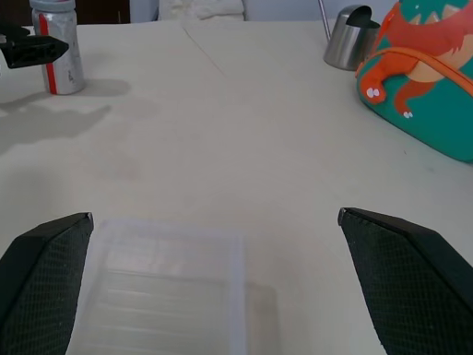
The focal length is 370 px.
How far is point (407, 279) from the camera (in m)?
0.073
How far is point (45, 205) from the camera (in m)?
0.316
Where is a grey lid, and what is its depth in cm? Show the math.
Position in the image: (45, 1)
Edges: (29, 0), (74, 3)
Apparent size = sqrt((74 - 29)^2 + (3 - 0)^2) = 45 px
Physical size: about 5.0 cm
Distance from the camera = focal length * physical size / apparent size = 370 * 5.0 / 45 = 41.1 cm
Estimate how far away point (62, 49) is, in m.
0.402
